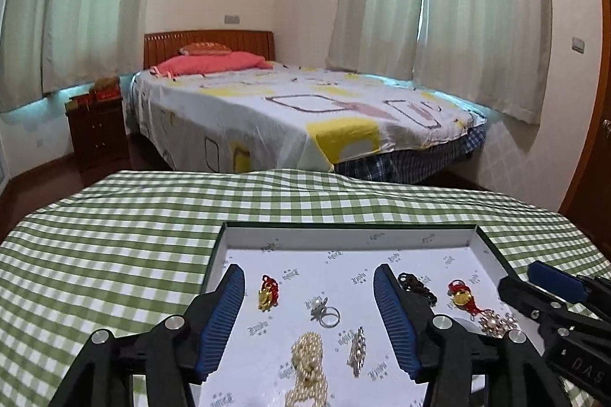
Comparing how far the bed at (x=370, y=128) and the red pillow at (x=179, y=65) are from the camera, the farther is the red pillow.
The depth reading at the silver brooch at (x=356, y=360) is 7.7 inches.
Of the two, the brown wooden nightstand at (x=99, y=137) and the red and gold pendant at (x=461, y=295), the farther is the brown wooden nightstand.
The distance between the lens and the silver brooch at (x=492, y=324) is 8.2 inches.
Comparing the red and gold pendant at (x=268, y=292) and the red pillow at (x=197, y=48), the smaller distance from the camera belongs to the red and gold pendant.
